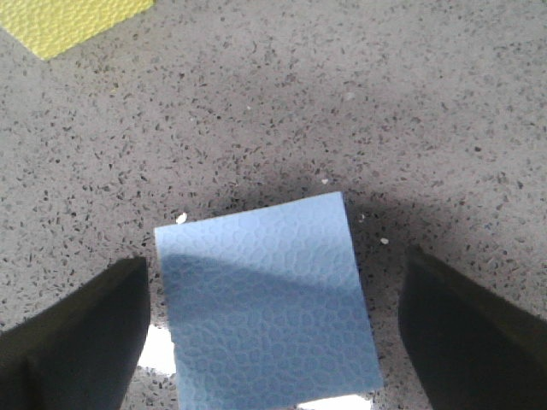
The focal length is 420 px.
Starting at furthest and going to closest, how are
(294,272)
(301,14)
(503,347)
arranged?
(301,14) → (294,272) → (503,347)

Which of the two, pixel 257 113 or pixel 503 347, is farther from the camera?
pixel 257 113

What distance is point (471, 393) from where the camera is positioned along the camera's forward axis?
3.08 inches

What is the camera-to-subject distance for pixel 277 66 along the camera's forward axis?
20.3 centimetres

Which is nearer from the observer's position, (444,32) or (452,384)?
(452,384)

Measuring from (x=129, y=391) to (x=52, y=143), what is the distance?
116 millimetres

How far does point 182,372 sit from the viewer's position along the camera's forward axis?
124mm

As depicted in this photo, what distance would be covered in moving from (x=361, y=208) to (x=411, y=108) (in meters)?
0.054

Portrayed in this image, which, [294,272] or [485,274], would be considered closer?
[294,272]

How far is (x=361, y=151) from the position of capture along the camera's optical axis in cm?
19.6

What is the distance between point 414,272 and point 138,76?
159mm

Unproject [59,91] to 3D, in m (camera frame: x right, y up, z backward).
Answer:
(-0.102, 0.045, -0.200)

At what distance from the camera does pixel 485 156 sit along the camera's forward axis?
0.643ft

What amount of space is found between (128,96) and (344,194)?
4.40 inches

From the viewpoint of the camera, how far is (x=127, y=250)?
0.619ft

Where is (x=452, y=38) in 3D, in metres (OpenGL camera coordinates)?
(0.087, 0.072, -0.205)

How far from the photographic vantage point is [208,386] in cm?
12.3

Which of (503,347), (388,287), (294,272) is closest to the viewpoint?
(503,347)

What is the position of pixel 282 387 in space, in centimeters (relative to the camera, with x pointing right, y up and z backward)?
(0.2, -5.9, -12.3)

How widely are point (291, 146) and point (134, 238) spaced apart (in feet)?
0.273

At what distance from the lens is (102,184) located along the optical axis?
193mm

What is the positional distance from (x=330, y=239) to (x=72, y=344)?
0.078 metres

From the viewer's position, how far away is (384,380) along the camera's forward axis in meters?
0.181
